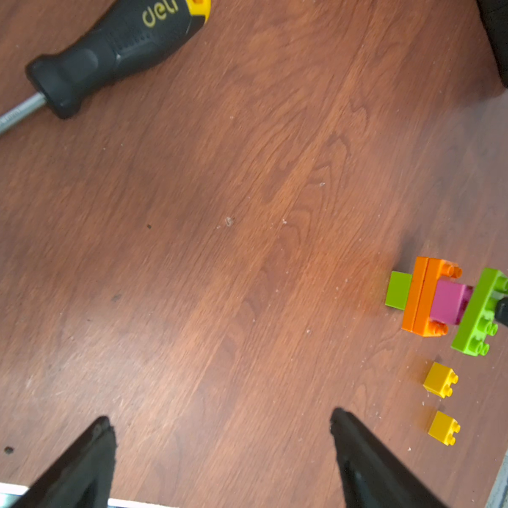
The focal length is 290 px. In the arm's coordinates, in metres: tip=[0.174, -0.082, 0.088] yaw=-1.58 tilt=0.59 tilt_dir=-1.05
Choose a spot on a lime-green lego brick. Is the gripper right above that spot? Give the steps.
Lime-green lego brick: at (477, 325)
Going straight down, the gripper lands at: (154, 328)
Error right in the image ≈ 0.244 m
Error up in the image ≈ -0.025 m
Image right, in the arm's axes = (cos(yaw), sin(yaw)) = (cos(-1.58), sin(-1.58)) = (-0.009, -1.000)
Image up, in the arm's axes = (-sin(yaw), cos(yaw)) = (1.000, -0.009)
Move = error right · image right + error up · image up = 0.244 · (-0.009, -1.000) + (-0.025) · (1.000, -0.009) = (-0.027, -0.244) m
Target = tip + move = (0.174, -0.082) + (-0.027, -0.244) = (0.147, -0.326) m
Length of the move = √((-0.027)² + (-0.244)²) = 0.245 m
Lined up (within 0.02 m)? 0.245 ≥ 0.02, so no
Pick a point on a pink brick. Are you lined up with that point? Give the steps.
Pink brick: at (451, 297)
Going straight down, the gripper lands at: (154, 328)
Error right in the image ≈ 0.238 m
Error up in the image ≈ -0.006 m, after correcting for the viewing angle (in raw pixels, the point is above the landing spot)
Image right, in the arm's axes = (cos(yaw), sin(yaw)) = (cos(-1.58), sin(-1.58)) = (-0.009, -1.000)
Image up, in the arm's axes = (-sin(yaw), cos(yaw)) = (1.000, -0.009)
Move = error right · image right + error up · image up = 0.238 · (-0.009, -1.000) + (-0.006) · (1.000, -0.009) = (-0.008, -0.238) m
Target = tip + move = (0.174, -0.082) + (-0.008, -0.238) = (0.166, -0.320) m
Length of the move = √((-0.008)² + (-0.238)²) = 0.238 m
Lined up (within 0.02 m)? 0.238 ≥ 0.02, so no
